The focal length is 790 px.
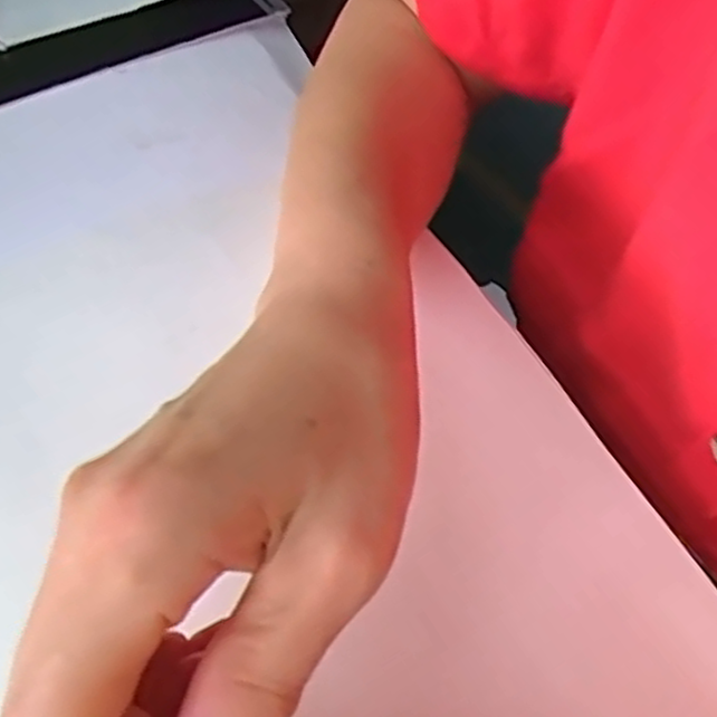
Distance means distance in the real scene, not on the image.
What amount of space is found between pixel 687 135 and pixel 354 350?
143mm

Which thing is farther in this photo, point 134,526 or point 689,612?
point 689,612

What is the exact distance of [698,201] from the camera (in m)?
0.246

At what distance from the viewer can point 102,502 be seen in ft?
0.502

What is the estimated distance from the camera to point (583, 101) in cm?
30.1

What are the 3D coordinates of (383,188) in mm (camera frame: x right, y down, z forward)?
(8, -54, 248)

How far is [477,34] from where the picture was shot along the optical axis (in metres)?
0.315

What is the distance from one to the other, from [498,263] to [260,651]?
41.7 cm

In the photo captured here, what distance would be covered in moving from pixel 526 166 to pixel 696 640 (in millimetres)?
353

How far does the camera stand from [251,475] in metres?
0.154

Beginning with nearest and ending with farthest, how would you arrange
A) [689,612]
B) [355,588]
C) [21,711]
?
[21,711], [355,588], [689,612]

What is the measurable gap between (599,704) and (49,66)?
42.5 cm

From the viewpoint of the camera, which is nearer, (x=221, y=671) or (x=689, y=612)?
(x=221, y=671)

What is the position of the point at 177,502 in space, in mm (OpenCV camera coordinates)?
(-33, 26, 146)

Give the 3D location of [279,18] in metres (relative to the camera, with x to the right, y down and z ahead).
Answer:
(-0.044, -0.191, 0.437)

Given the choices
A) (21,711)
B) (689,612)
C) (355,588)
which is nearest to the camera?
(21,711)

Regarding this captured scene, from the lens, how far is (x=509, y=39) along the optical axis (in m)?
0.310

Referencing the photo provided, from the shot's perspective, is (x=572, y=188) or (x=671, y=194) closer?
(x=671, y=194)

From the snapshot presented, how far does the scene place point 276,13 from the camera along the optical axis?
1.423 feet

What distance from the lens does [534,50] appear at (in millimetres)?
310

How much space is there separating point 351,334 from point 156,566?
0.069 meters

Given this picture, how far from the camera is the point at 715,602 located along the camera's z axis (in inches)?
10.01

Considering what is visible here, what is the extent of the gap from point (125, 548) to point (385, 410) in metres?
0.063
